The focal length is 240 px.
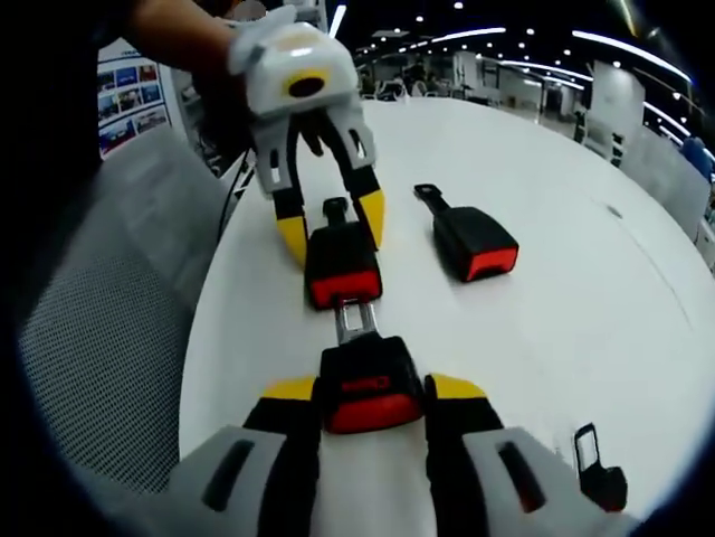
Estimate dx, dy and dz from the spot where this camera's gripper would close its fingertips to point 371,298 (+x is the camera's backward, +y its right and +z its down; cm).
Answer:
(-3.6, 0.0, -4.6)

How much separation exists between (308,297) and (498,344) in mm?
139

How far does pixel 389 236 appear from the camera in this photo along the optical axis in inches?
8.40

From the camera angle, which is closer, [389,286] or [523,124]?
[389,286]

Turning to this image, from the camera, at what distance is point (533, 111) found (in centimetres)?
329.6

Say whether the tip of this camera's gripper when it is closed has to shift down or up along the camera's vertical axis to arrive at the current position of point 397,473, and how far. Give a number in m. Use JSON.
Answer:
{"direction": "down", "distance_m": 0.040}

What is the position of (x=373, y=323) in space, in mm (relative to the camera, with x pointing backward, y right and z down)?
(-152, 5, 32)

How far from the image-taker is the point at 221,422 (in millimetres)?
110

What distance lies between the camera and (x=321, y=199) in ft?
0.914

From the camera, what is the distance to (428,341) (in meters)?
0.140

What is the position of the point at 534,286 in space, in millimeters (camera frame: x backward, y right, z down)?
(-155, 136, 10)

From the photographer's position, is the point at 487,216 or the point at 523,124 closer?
the point at 487,216

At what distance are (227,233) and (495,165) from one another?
42.1 cm

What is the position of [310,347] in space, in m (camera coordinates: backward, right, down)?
(-0.146, -0.036, 0.047)

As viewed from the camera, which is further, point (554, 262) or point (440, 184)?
point (440, 184)

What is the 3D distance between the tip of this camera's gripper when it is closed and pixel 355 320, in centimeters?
4.5

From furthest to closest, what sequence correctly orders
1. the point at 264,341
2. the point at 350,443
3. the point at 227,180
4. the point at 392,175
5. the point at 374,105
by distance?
the point at 374,105
the point at 227,180
the point at 392,175
the point at 264,341
the point at 350,443

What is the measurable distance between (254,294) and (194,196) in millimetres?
193

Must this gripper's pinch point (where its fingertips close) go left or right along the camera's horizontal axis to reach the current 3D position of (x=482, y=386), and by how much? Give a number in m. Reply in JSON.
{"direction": "right", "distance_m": 0.064}

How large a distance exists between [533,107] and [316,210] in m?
6.080

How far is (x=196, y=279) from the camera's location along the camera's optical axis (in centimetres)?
22.3

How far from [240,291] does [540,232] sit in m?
0.303

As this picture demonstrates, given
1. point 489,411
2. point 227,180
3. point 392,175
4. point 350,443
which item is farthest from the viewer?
point 227,180

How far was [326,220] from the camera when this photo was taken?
24.3cm

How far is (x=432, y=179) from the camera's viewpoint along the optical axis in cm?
28.9

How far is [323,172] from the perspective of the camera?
0.342m
